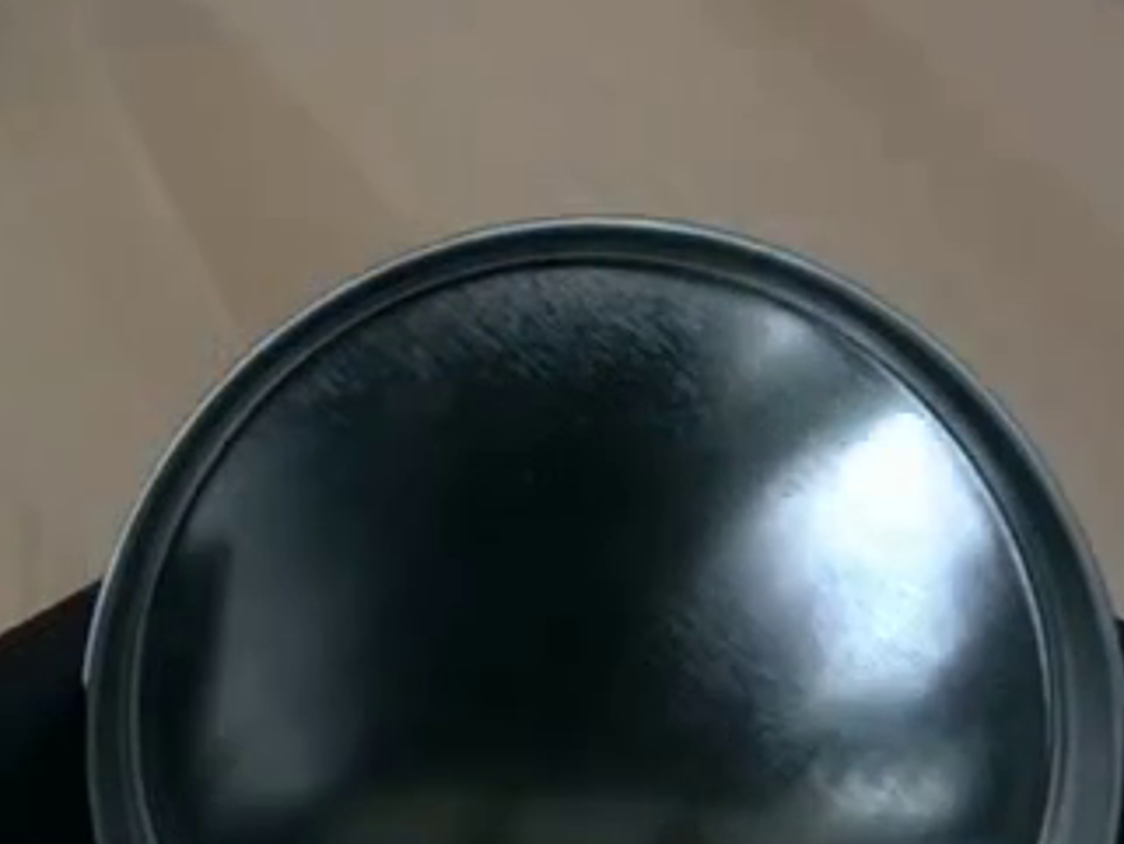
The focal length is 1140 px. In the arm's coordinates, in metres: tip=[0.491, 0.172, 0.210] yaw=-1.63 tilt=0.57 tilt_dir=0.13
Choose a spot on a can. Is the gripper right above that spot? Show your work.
Can: pixel (604, 642)
Where the gripper would land: (588, 608)
Error right in the image ≈ 0.002 m
Error up in the image ≈ -0.003 m
Image right, in the arm's axes = (cos(yaw), sin(yaw)) = (cos(-1.63), sin(-1.63)) = (-0.059, -0.998)
Image up, in the arm's axes = (-sin(yaw), cos(yaw)) = (0.998, -0.059)
Move = error right × image right + error up × image up = 0.002 × (-0.059, -0.998) + (-0.003) × (0.998, -0.059) = (-0.003, -0.002) m
Goal = tip + move = (0.491, 0.172) + (-0.003, -0.002) = (0.488, 0.170) m
Distance to move = √((-0.003)² + (-0.002)²) = 0.004 m
Lined up (within 0.02 m)? 0.004 < 0.02, so yes
